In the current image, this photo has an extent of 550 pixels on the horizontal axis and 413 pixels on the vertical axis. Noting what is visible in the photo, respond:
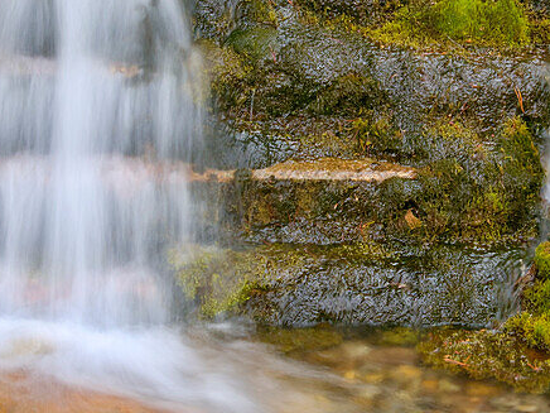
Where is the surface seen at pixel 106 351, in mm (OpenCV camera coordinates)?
(-911, 792, 4723)

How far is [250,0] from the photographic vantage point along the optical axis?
5.34 m

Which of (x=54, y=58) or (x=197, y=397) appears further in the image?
(x=54, y=58)

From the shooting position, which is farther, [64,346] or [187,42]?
[187,42]

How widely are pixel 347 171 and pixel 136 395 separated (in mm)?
1740

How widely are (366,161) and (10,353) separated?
2253mm

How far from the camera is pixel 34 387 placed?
14.0 feet

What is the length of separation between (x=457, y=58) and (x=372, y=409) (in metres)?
2.24

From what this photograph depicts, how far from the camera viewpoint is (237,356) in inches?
182

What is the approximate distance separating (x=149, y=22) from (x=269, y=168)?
1.50 m

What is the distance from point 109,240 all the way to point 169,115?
2.92 ft

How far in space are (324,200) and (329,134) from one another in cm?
45

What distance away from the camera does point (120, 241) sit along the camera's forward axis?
5279mm

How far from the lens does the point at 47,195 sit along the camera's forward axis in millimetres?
5413

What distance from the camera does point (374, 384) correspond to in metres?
4.29

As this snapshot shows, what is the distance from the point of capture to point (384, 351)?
14.8ft

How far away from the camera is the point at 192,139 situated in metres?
5.34

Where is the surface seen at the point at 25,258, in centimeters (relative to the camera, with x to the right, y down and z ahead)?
(-152, 31, 532)

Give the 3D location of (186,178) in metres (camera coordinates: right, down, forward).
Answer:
(-0.55, -0.18, 5.26)

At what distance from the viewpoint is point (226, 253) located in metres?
5.01
